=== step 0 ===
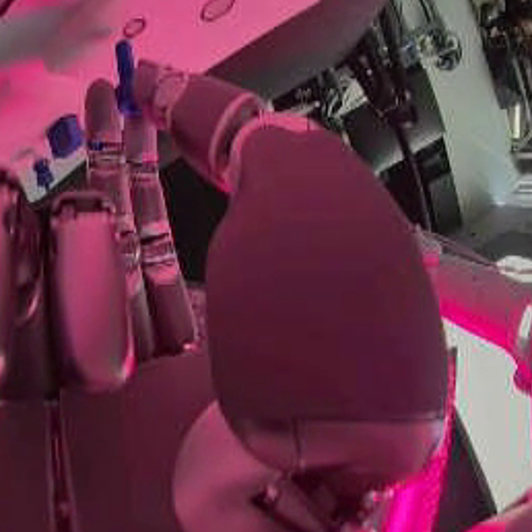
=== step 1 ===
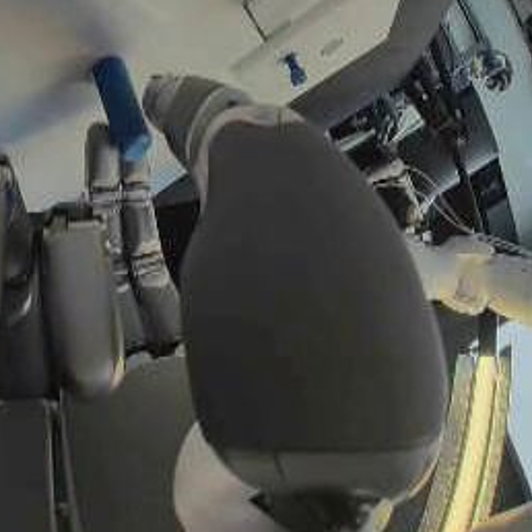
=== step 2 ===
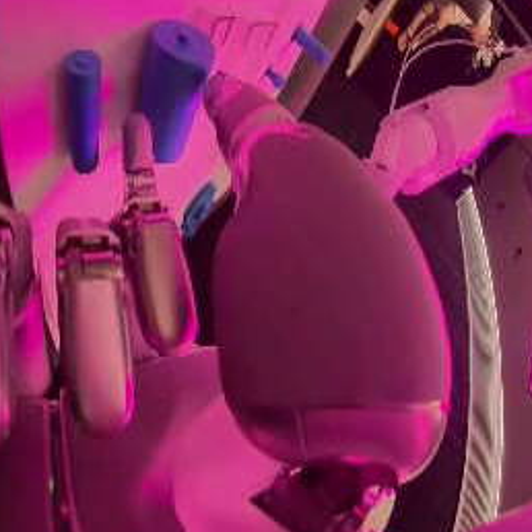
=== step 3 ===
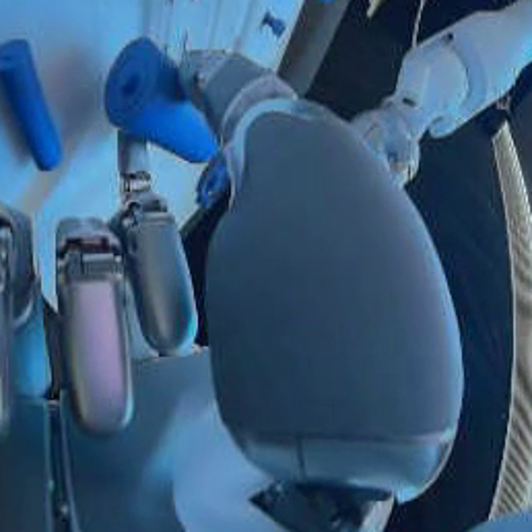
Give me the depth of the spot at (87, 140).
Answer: 5 inches
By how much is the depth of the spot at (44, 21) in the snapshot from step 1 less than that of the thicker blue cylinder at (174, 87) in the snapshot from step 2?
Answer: 2 inches
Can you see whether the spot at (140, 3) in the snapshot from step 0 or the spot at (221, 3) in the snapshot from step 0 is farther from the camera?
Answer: The spot at (221, 3) in the snapshot from step 0
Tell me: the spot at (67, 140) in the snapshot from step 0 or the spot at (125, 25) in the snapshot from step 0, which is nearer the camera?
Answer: The spot at (125, 25) in the snapshot from step 0
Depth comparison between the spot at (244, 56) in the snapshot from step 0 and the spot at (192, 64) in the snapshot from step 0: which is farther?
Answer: The spot at (244, 56) in the snapshot from step 0
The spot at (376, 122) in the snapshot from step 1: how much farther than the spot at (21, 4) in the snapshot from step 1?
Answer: 55 inches
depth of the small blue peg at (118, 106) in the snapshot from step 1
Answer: 4 inches
